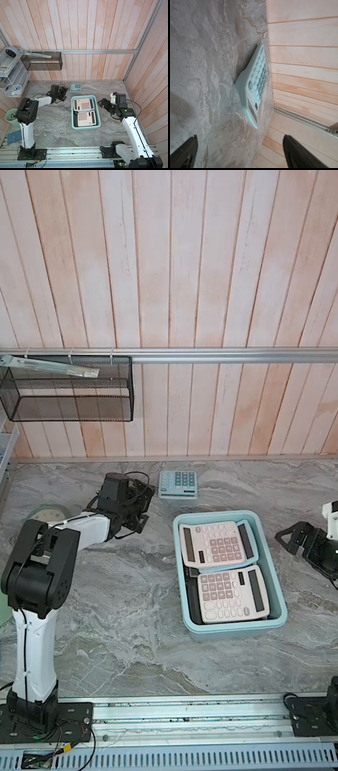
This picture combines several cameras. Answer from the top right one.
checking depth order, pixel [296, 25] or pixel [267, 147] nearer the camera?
Pixel [296, 25]
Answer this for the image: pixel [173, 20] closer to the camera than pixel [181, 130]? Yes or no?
Yes
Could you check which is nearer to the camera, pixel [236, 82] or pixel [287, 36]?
Pixel [236, 82]
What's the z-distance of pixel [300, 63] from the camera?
Around 34.3 cm
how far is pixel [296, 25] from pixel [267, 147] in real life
Around 69.5 cm
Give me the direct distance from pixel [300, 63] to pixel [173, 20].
Around 35.1 cm
